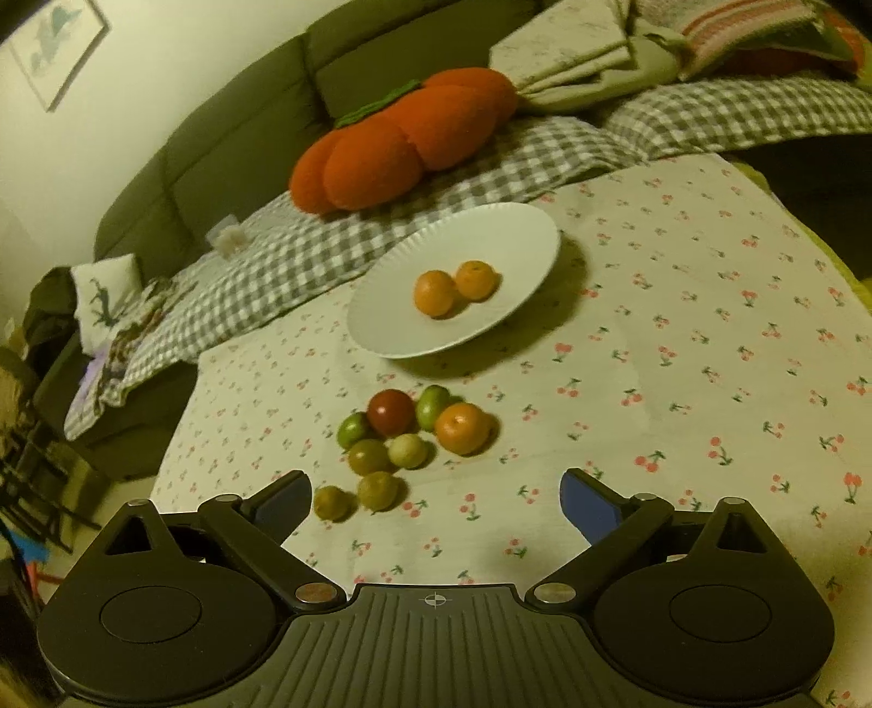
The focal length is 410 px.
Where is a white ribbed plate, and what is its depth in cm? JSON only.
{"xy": [513, 237], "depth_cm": 36.7}
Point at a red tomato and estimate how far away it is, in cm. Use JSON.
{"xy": [392, 409], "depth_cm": 29.7}
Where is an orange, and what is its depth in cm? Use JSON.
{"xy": [477, 281], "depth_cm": 34.4}
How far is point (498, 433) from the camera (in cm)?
26.6
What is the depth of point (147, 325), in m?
0.87
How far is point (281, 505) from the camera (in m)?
0.10
